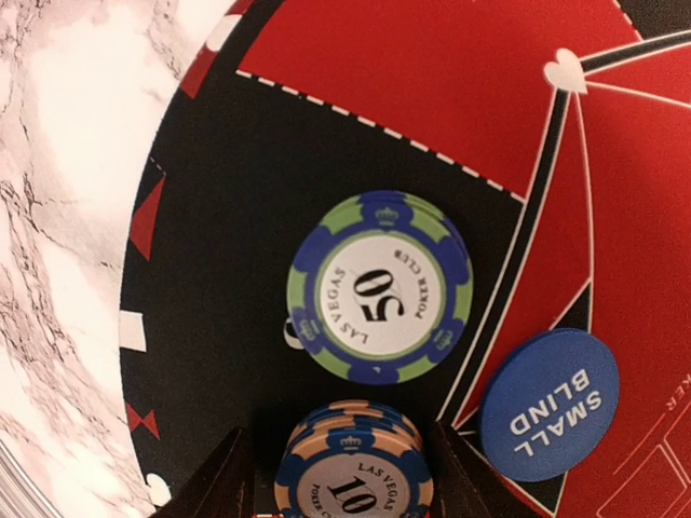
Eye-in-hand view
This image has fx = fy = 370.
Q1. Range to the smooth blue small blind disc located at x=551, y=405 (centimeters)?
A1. Approx. 8.8 cm

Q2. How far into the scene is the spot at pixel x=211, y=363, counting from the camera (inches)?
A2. Approx. 3.8 in

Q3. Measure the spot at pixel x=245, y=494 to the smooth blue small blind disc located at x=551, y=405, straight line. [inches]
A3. Approx. 3.4 in

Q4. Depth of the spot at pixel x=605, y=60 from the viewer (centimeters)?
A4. Approx. 8.9 cm

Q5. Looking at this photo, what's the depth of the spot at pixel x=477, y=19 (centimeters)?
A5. Approx. 9.1 cm

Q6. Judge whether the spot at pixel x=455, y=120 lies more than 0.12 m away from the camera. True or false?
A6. False

